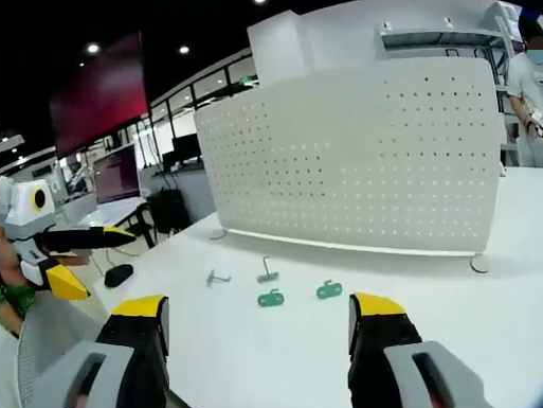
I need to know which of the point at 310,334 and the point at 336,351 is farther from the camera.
The point at 310,334
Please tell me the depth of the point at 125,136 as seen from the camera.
568.3cm
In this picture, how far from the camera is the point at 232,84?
372.2cm
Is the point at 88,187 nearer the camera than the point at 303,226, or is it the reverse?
The point at 303,226
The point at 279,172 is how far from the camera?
49.7cm
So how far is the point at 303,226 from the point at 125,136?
725.4cm
